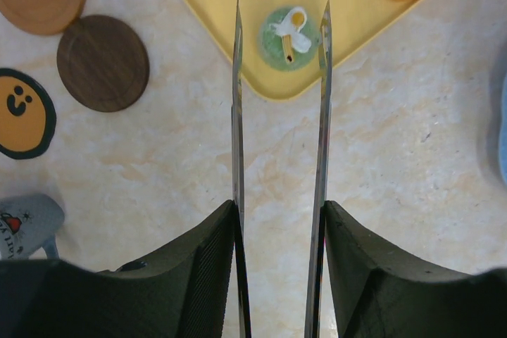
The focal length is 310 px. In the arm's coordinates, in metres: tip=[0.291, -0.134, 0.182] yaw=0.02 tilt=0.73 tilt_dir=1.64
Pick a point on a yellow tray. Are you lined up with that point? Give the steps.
Yellow tray: at (361, 17)
Where the gripper would land if it went straight down: (286, 165)
Error right in the image ≈ 0.067 m
Error up in the image ≈ 0.139 m
Image right, in the arm's axes = (cos(yaw), sin(yaw)) = (cos(0.02), sin(0.02)) = (1.000, 0.020)
Image up, in the arm's axes = (-sin(yaw), cos(yaw)) = (-0.020, 1.000)
Move = error right * image right + error up * image up = 0.067 * (1.000, 0.020) + 0.139 * (-0.020, 1.000) = (0.064, 0.140) m
Target = tip + move = (0.291, -0.134) + (0.064, 0.140) = (0.355, 0.006) m
Length of the move = sqrt(0.064^2 + 0.140^2) = 0.154 m
Lined up (within 0.02 m)? 0.154 >= 0.02, so no
